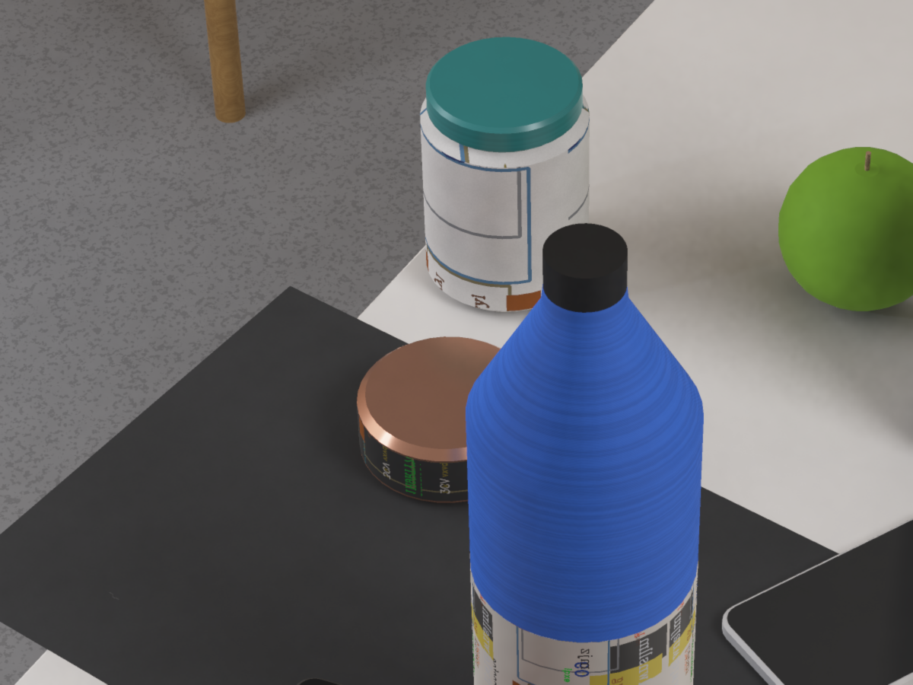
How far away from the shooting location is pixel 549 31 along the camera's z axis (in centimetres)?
286.8

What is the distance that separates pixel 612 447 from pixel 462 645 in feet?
0.939

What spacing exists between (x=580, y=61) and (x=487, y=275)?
54.19 inches

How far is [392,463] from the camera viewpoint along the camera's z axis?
1393 mm

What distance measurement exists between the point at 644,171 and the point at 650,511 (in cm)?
51.3

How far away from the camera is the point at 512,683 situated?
1161mm

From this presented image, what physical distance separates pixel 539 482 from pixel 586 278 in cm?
8.1

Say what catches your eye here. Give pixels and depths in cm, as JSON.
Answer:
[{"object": "jar", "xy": [501, 167], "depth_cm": 143.2}, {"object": "can", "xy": [421, 416], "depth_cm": 139.7}]

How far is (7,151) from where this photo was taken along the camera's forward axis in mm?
2754

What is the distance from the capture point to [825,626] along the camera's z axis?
1.330 meters

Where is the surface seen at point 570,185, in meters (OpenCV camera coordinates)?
(0.055, -0.076, 1.458)

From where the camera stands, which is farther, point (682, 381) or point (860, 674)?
point (860, 674)

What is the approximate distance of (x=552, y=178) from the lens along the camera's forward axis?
1445mm

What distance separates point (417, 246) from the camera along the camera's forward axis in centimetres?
264.0

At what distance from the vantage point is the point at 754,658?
1.318m

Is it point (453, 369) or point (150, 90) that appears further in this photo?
point (150, 90)

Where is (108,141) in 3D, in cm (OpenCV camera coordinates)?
(-31.9, -18.4, 276.0)

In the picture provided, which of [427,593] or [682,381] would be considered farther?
[427,593]
